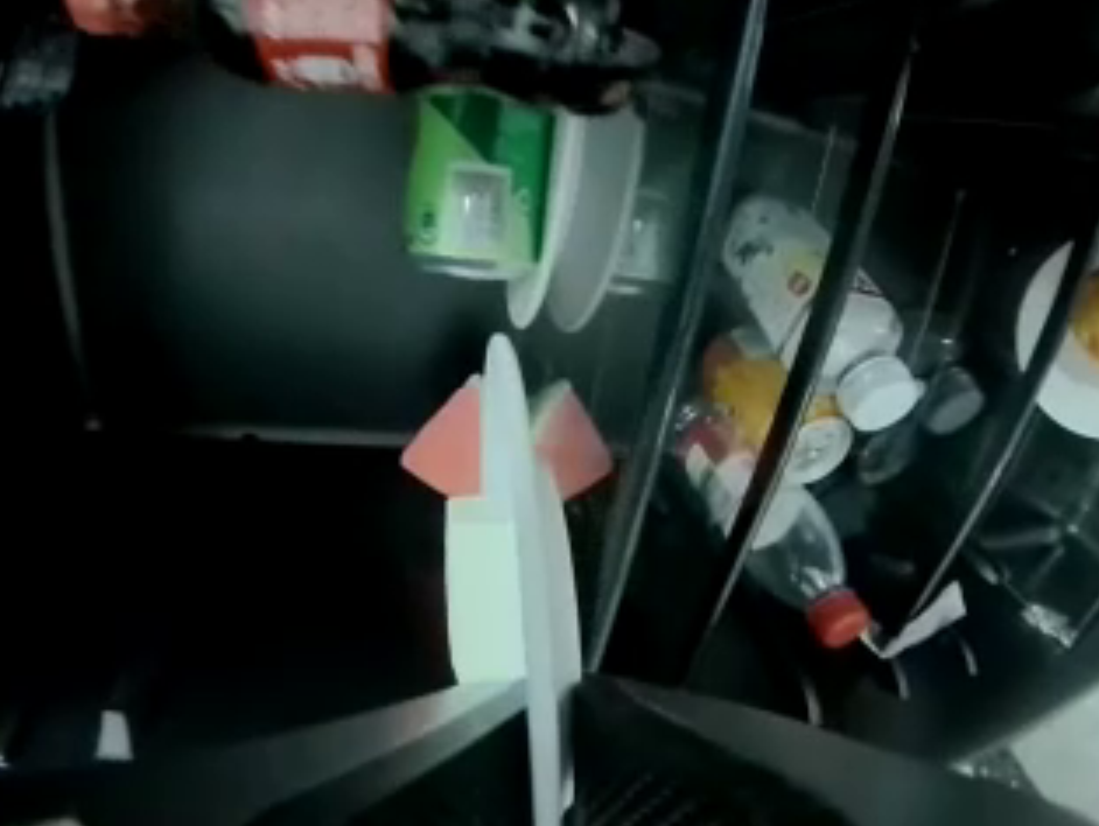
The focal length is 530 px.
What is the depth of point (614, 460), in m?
0.346
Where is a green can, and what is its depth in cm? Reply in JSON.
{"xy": [481, 148], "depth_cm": 20.5}
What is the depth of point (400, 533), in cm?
30.6
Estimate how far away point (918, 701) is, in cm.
26.0
